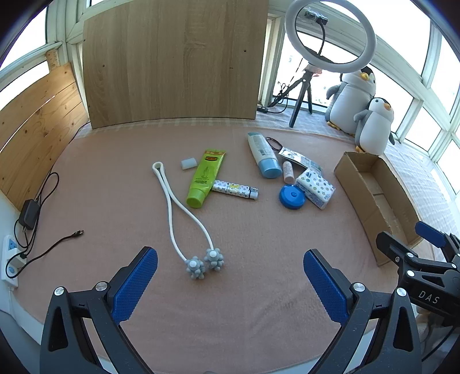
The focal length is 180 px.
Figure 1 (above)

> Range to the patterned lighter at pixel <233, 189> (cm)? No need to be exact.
31 cm
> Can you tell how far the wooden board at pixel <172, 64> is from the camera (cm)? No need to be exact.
36 cm
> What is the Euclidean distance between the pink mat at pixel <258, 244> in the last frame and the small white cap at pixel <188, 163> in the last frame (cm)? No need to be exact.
20 cm
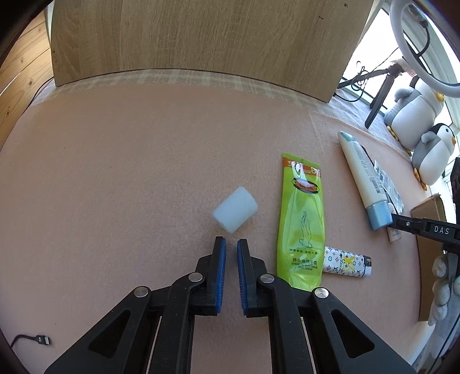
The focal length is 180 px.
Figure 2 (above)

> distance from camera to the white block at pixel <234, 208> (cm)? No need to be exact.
12 cm
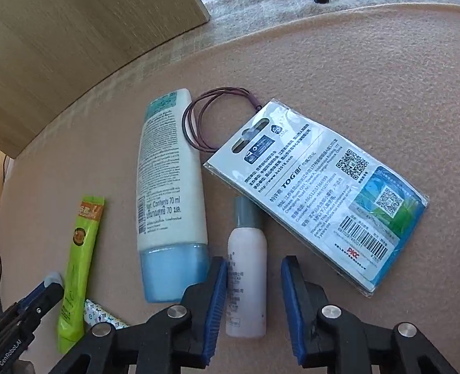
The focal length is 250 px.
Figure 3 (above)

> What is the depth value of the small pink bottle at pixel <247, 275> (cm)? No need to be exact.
11 cm
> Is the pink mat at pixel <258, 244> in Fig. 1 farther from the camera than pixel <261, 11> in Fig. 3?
Yes
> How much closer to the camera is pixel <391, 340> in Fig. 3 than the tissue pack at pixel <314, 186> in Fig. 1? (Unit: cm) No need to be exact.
25 cm
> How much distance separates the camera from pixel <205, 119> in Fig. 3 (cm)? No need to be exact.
17 cm
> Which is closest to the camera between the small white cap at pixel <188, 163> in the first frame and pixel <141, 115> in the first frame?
The small white cap at pixel <188, 163> in the first frame
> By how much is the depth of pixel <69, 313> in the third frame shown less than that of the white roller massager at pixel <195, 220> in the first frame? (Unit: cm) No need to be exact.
10 cm
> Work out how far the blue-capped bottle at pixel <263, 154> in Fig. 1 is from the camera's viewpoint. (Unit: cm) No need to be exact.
35 cm
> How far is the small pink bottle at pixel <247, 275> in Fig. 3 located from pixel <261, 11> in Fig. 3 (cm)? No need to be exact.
22 cm
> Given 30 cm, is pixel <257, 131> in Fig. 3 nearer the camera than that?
Yes
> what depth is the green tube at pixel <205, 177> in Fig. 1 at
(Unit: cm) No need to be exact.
32 cm
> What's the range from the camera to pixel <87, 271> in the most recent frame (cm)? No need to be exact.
18 cm
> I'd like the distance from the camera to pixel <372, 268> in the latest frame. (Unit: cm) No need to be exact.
9 cm
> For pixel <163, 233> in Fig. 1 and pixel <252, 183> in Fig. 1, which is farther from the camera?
Pixel <252, 183> in Fig. 1
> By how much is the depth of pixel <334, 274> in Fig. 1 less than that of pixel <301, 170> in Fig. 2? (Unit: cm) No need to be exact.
9 cm
